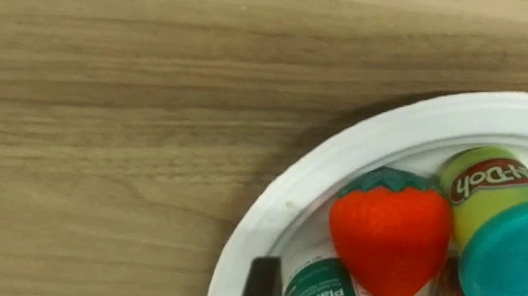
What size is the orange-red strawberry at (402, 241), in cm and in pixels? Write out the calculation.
True size ≈ 4.6 cm
Opposite edges: (353, 181), (432, 277)
Size in pixels = √((432 − 353)² + (277 − 181)²) = 124 px
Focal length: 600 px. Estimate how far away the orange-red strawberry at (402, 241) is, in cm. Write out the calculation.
Distance from the camera = focal length × true size / size in pixels = 600 × 4.6 / 124 = 22.3 cm
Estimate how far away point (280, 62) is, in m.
0.222
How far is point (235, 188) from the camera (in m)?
0.242
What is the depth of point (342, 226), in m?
0.219
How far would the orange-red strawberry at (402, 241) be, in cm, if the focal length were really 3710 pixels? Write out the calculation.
Distance from the camera = focal length × true size / size in pixels = 3710 × 4.6 / 124 = 137.6 cm
